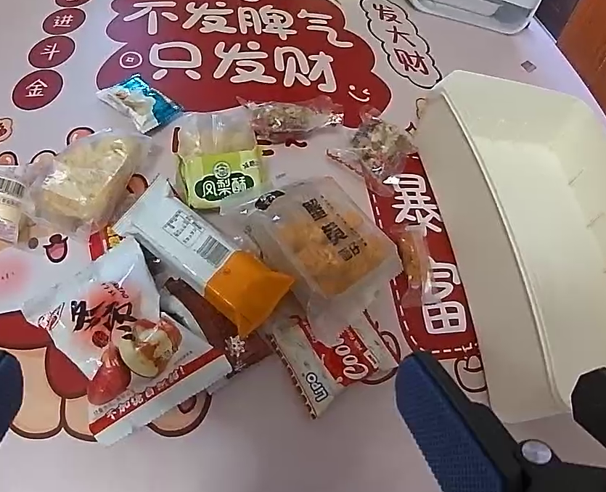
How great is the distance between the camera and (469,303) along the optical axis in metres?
0.355

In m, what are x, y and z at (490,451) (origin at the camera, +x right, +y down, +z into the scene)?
(0.038, 0.039, 0.075)

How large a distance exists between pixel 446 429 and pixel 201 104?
379 millimetres

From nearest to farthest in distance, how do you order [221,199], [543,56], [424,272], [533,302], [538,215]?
[533,302]
[221,199]
[424,272]
[538,215]
[543,56]

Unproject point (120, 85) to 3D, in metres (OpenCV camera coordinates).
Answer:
(-0.165, -0.151, 0.372)

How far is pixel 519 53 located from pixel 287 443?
673 mm

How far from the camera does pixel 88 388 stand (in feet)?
0.725

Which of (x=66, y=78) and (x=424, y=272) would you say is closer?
(x=424, y=272)

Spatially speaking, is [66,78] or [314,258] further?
[66,78]

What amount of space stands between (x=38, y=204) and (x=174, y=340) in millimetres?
148

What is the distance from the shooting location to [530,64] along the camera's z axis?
616 millimetres

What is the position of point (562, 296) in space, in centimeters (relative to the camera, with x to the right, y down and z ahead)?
(26.3, 5.1, 39.0)

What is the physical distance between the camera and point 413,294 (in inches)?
13.86

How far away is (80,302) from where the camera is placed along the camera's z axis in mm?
242

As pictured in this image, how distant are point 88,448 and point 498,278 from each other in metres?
0.307

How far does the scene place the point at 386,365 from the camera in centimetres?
30.6

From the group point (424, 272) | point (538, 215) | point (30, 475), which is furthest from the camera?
point (538, 215)

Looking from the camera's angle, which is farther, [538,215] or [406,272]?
[538,215]

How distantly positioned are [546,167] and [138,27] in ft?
1.673

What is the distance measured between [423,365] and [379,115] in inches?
15.23

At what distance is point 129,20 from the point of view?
0.451 metres

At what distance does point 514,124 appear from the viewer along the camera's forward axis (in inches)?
17.88

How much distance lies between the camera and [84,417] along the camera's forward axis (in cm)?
24.8
